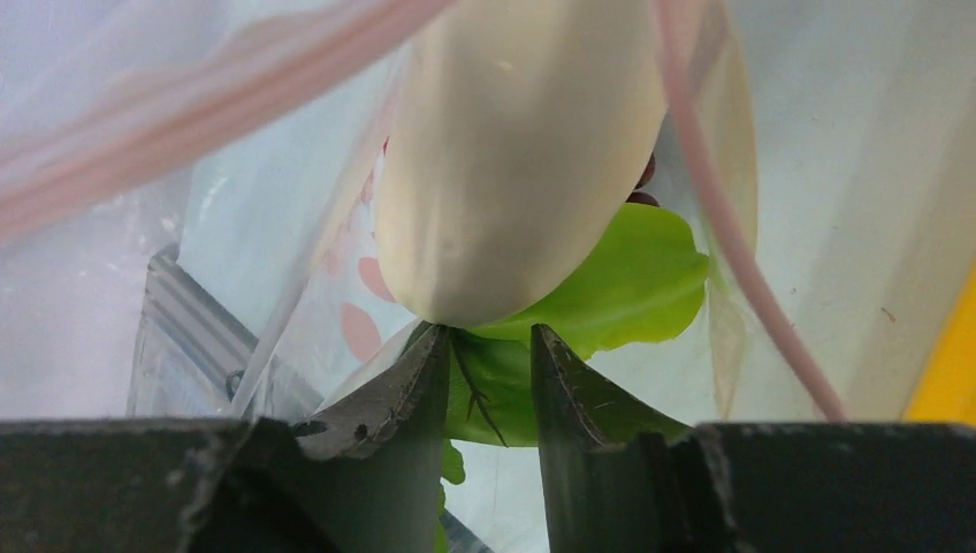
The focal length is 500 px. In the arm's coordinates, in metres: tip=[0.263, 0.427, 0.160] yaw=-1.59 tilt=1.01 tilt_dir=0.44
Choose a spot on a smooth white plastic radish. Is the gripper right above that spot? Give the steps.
Smooth white plastic radish: at (526, 123)
Where the gripper would land: (500, 333)
Offset right in the picture ≈ 0.016 m
Offset up in the picture ≈ 0.059 m
Picture right, in the arm's axes = (cos(yaw), sin(yaw)) = (cos(-1.59), sin(-1.59)) = (-0.019, -1.000)
Picture up, in the arm's axes = (-sin(yaw), cos(yaw)) = (1.000, -0.019)
Move = offset right × picture right + offset up × picture up = 0.016 × (-0.019, -1.000) + 0.059 × (1.000, -0.019) = (0.059, -0.017) m
New position = tip + move = (0.263, 0.427) + (0.059, -0.017) = (0.322, 0.410) m
Length of the move = √(0.059² + (-0.017)²) = 0.061 m
Lined up (within 0.02 m)? 0.061 ≥ 0.02, so no
